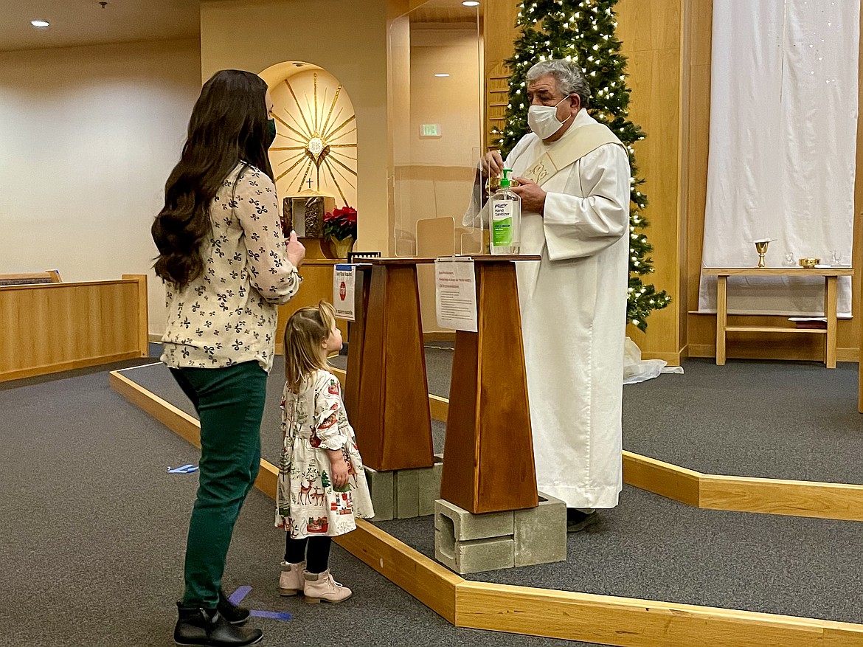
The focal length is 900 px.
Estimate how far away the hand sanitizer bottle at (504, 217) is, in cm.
268.8
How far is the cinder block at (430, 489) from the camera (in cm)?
328.7
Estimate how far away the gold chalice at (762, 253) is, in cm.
690.6
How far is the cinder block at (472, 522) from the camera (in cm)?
262.5
